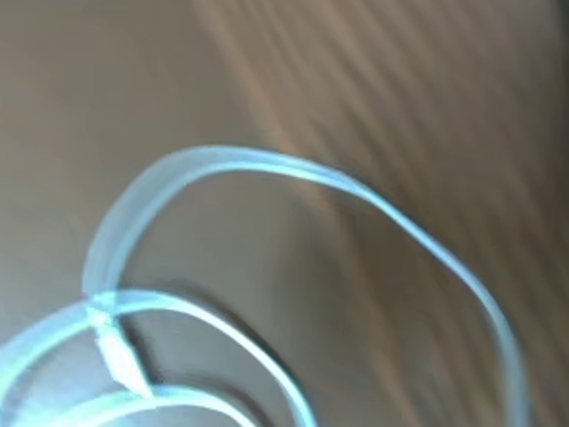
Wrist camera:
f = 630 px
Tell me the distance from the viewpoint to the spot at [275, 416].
Its depth is about 8.5 inches.
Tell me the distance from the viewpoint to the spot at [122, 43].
Its depth is about 9.2 inches.
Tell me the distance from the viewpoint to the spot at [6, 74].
Its depth is about 9.0 inches.
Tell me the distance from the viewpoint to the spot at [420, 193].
Its depth is about 9.1 inches.
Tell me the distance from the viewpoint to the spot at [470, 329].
Its depth is about 8.8 inches.
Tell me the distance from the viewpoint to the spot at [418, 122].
Its depth is about 9.2 inches.
